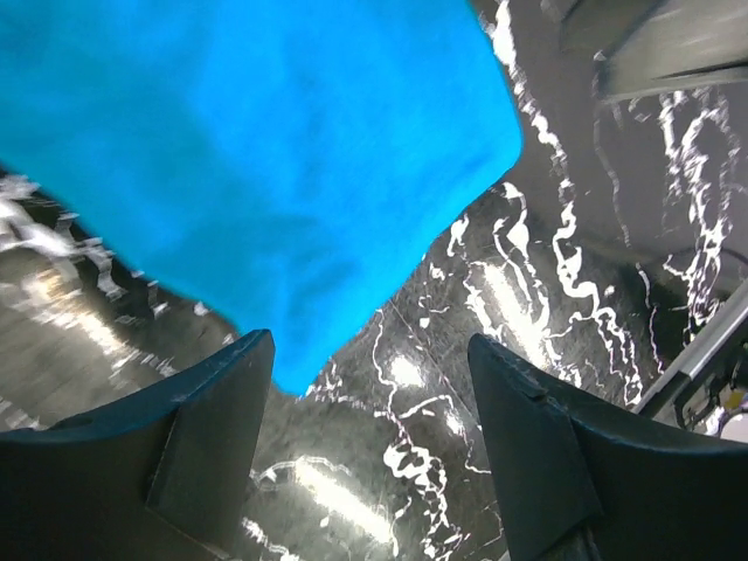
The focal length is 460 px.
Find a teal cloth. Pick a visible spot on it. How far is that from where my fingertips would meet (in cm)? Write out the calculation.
Where the fingertips would meet: at (369, 344), depth ≈ 14.9 cm
Teal cloth: at (271, 157), depth ≈ 17.4 cm
Ahead = object depth − fingertip depth = 17.4 − 14.9 = 2.5 cm
Right of the fingertips ≈ -3.8 cm
Down from the fingertips ≈ -6.8 cm
Distance = √(ahead² + right² + down²) = √(2.5² + (-3.8)² + (-6.8)²) = 8.2 cm
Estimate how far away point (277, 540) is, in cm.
26.4
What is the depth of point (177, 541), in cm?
8.1
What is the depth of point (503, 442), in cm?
11.2
